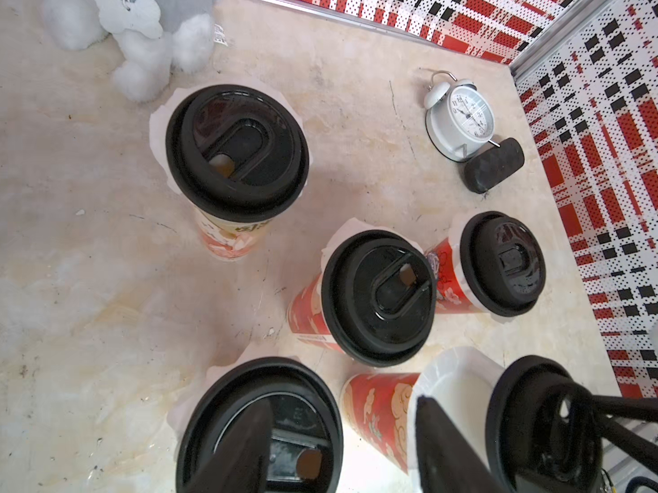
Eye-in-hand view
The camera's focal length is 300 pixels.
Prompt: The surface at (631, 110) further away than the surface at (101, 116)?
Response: Yes

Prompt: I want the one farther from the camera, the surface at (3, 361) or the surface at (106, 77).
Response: The surface at (106, 77)

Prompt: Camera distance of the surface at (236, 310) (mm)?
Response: 340 mm

